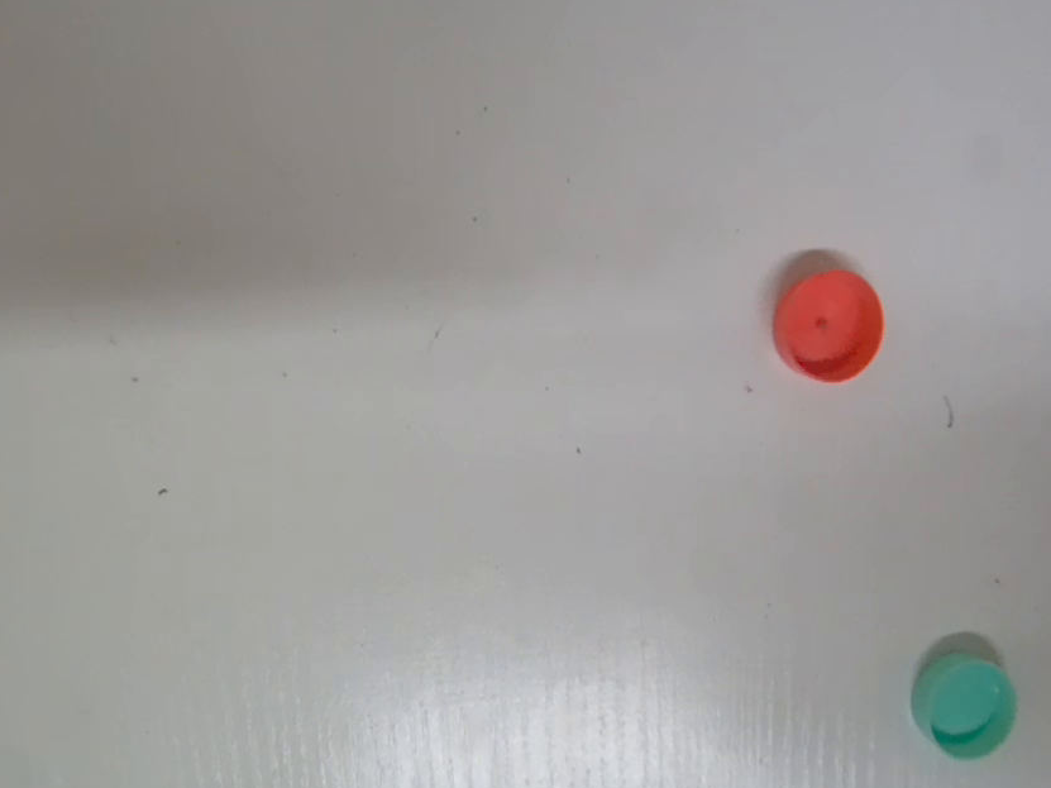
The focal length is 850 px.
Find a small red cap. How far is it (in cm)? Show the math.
Pixel: (831, 318)
Endpoints: (774, 326), (883, 326)
Apparent size = 883 - 774 = 109 px
Actual size ≈ 2.8 cm
Distance = focal length · actual size / apparent size = 850 · 2.8 / 109 = 21.8 cm
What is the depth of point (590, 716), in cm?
22.3
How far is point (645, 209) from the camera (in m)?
0.210
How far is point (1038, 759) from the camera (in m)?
0.241
